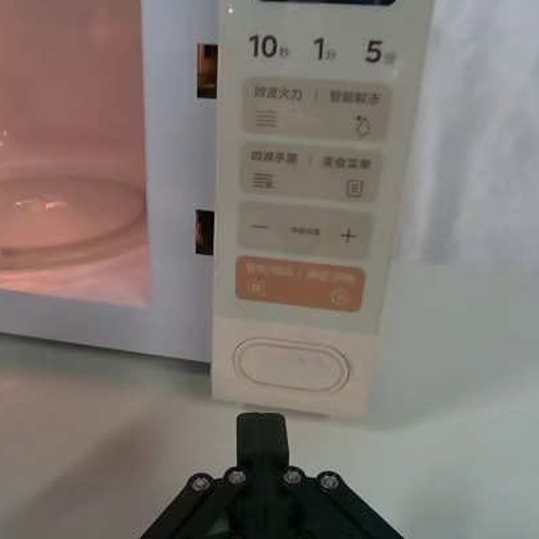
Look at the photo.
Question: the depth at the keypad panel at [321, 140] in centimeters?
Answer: 21.1 centimeters

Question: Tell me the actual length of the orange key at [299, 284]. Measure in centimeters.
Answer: 5.9 centimeters

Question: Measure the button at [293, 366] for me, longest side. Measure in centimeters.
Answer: 5.8 centimeters

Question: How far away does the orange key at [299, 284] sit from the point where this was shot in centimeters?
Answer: 23.9 centimeters

